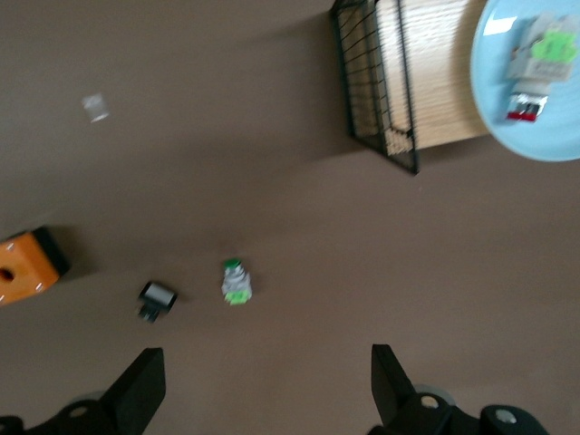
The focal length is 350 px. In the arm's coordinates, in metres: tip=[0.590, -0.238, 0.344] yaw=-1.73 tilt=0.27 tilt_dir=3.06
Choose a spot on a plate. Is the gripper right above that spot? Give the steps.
Plate: pixel (548, 140)
Where the gripper would land: (279, 178)
Gap right in the picture ≈ 0.255 m
Gap up in the picture ≈ 0.069 m
Picture right, in the arm's axes = (cos(yaw), sin(yaw)) = (cos(-1.73), sin(-1.73)) = (-0.159, -0.987)
Picture up, in the arm's axes = (-sin(yaw), cos(yaw)) = (0.987, -0.159)
Move = gap right × picture right + gap up × picture up = 0.255 × (-0.159, -0.987) + 0.069 × (0.987, -0.159) = (0.028, -0.263) m
Target = tip + move = (0.590, -0.238) + (0.028, -0.263) = (0.618, -0.501) m
Distance to move = √(0.028² + (-0.263)²) = 0.264 m
Lined up (within 0.02 m)? 0.264 ≥ 0.02, so no
